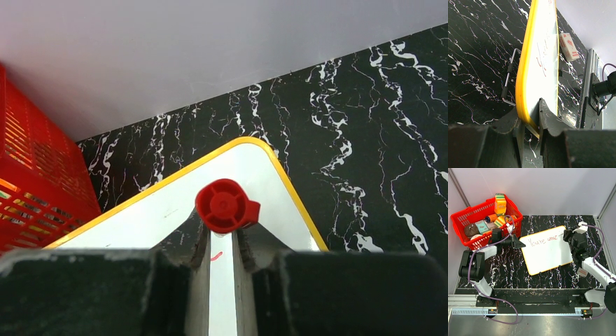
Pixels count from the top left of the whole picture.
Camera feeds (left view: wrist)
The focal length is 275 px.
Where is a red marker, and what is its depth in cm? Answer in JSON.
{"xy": [224, 205], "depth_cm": 8.9}
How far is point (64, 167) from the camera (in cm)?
49.2
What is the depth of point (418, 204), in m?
0.33
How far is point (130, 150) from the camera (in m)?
0.59
